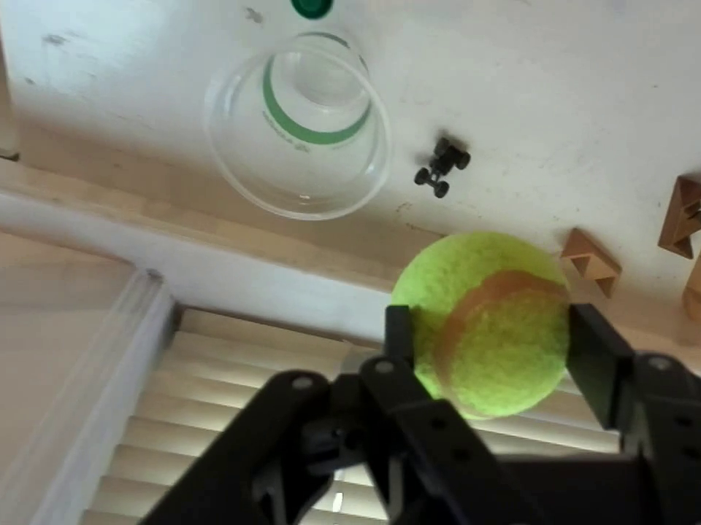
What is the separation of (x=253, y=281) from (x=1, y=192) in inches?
6.48

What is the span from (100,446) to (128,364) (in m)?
0.048

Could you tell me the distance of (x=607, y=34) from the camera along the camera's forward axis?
12.67 inches

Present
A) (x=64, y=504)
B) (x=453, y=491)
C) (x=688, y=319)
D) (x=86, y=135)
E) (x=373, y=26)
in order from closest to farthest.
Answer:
(x=453, y=491) → (x=64, y=504) → (x=373, y=26) → (x=86, y=135) → (x=688, y=319)

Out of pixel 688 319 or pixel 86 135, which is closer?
pixel 86 135

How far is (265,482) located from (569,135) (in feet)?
1.135

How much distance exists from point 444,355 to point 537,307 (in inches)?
1.20

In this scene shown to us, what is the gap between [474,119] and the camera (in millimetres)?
366

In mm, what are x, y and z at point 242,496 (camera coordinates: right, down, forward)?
(-17, 37, 86)

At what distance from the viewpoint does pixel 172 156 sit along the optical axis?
0.410 meters

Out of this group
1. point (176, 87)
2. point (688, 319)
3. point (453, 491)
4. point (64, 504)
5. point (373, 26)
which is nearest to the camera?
point (453, 491)

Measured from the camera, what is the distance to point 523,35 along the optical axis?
0.328m

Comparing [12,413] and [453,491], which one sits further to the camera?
[12,413]

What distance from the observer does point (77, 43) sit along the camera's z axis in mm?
366

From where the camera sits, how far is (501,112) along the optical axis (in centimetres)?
36.1

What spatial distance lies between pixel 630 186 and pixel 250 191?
0.278m

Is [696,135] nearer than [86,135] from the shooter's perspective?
Yes

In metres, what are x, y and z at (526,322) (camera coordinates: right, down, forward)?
(0.051, 0.017, 0.151)

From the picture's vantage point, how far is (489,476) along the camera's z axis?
0.080m

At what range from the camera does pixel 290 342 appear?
0.400 m

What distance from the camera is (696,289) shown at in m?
0.426

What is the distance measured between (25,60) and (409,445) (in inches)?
15.74

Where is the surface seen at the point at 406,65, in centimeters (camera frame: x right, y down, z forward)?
(3.7, -12.9, 34.8)
